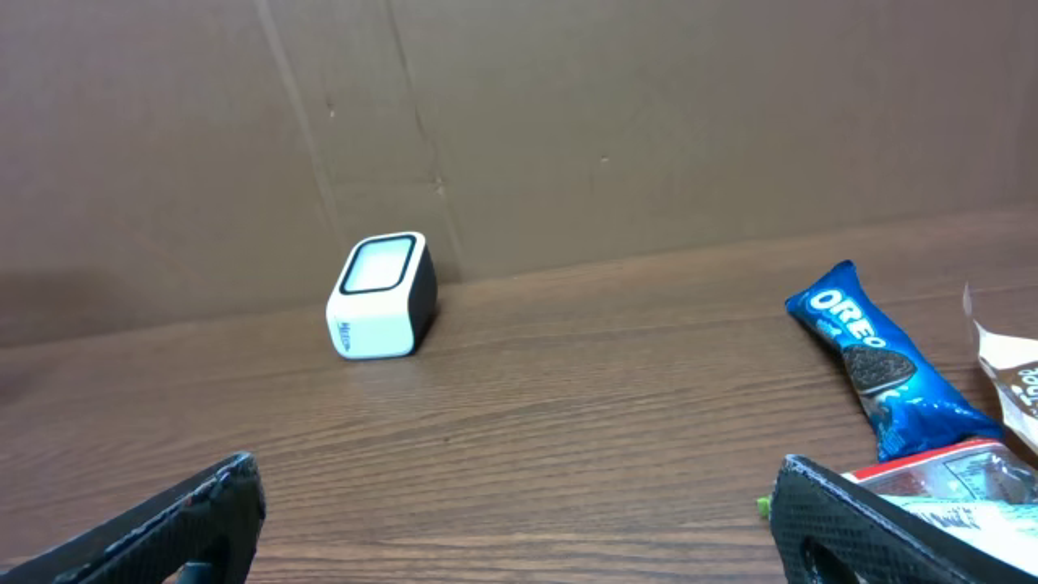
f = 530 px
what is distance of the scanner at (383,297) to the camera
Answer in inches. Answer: 20.5 in
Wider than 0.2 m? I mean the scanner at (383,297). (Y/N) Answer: N
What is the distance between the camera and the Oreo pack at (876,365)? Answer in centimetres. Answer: 32.2 cm
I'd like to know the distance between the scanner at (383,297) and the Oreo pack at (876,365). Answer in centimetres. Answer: 40.7 cm
